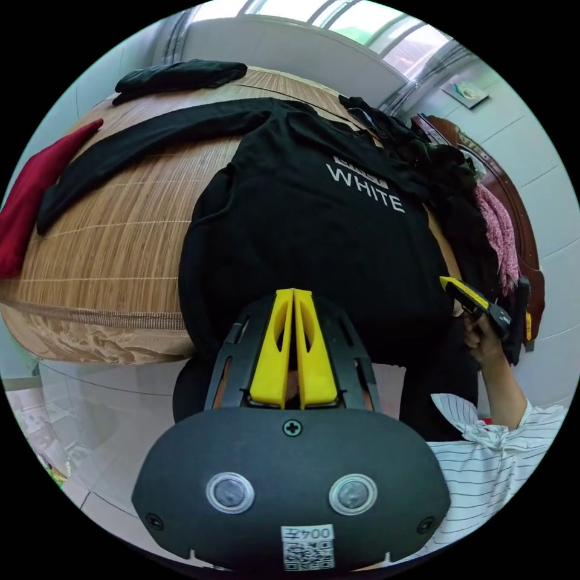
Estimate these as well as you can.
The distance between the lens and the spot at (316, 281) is 24.3 cm.
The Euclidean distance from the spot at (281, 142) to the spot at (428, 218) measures 54.1 cm.
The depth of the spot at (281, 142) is 28.7 cm.
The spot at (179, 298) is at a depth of 17.2 cm.
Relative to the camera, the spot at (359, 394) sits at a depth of 6.1 cm.
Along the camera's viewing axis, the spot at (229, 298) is 19.5 cm out.
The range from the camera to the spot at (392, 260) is 32.1 cm.
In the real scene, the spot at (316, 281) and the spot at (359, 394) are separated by 19.2 cm, point to point.
